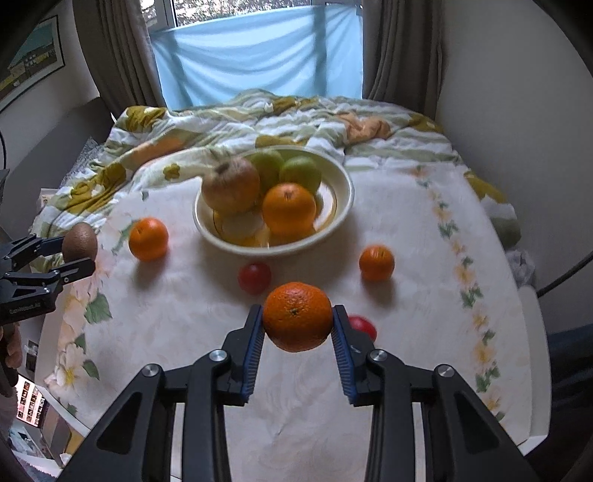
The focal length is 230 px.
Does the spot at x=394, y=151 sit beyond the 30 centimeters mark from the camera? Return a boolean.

True

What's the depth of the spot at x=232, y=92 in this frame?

Measured from the camera, the spot at x=232, y=92 is 124 centimeters away.

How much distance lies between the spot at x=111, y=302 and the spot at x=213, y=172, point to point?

Straight-line distance, the spot at x=111, y=302 to the spot at x=213, y=172: 22 centimeters.

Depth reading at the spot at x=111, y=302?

Along the camera's viewing axis, the spot at x=111, y=302 is 22 centimeters out.

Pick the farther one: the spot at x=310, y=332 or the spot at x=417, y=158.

Given the spot at x=310, y=332 and the spot at x=417, y=158, the farther one from the lens is the spot at x=417, y=158.

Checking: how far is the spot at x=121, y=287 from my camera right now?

Looking through the camera, the spot at x=121, y=287 is about 24 centimeters away.

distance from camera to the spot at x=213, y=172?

The distance between the lens and the spot at x=213, y=172 is 25 centimeters.

